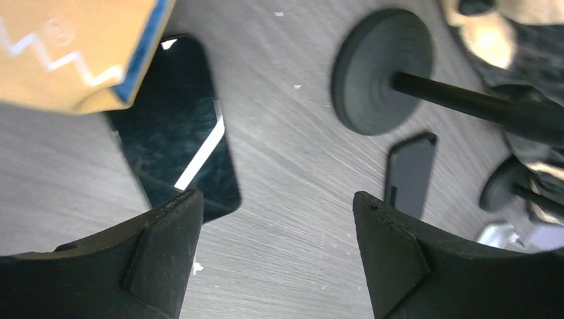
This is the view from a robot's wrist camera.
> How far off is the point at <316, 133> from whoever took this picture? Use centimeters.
26.4 cm
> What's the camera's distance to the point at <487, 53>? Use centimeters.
27.6 cm
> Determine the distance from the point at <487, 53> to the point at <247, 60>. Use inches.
9.3 in
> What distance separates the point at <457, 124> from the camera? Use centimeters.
35.9 cm
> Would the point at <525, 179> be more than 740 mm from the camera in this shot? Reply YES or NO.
NO
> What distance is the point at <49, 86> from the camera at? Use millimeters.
137 mm
